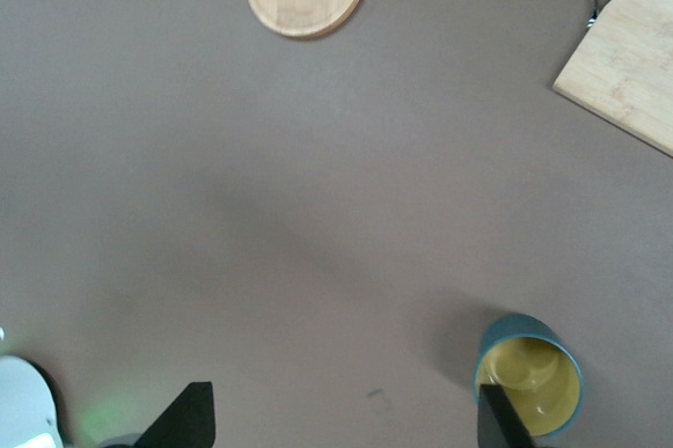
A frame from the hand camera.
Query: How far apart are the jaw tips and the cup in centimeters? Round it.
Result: 31 cm
